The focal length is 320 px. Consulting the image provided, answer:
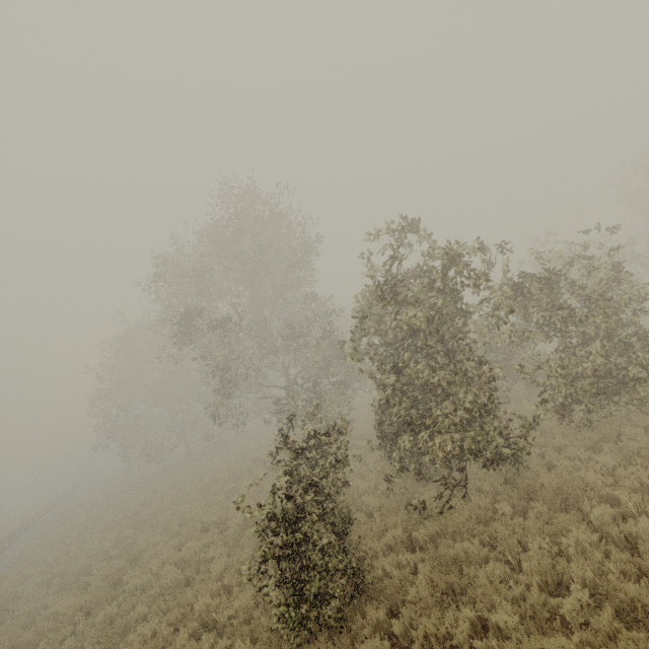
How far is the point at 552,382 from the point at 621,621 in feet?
16.8

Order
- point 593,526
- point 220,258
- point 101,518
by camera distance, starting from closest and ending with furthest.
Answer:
point 593,526 → point 220,258 → point 101,518

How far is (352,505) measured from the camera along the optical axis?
34.0ft

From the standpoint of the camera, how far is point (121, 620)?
8453 millimetres

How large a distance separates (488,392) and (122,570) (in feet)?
46.3

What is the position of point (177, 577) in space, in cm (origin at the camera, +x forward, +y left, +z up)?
(998, 451, -778)

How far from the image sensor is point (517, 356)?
1500 centimetres

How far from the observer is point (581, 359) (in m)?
8.36

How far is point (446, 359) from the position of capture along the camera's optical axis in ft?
28.3

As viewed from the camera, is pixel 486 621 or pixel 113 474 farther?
pixel 113 474

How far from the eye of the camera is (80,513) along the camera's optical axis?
93.2ft

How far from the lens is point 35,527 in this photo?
28734 mm

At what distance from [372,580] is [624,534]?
4.74m

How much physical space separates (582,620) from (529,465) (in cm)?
485

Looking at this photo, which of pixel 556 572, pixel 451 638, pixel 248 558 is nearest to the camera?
pixel 451 638

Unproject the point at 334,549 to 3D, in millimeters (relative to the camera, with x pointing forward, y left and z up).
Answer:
(5766, -171, -3991)

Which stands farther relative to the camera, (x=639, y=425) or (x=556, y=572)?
(x=639, y=425)

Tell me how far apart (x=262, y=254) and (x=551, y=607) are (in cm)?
1845

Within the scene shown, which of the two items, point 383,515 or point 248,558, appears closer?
point 383,515

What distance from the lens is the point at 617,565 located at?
5.42 meters

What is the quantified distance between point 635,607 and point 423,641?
10.2 ft

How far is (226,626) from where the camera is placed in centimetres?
760

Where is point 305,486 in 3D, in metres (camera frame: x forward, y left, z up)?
(6.63, 0.38, -3.30)
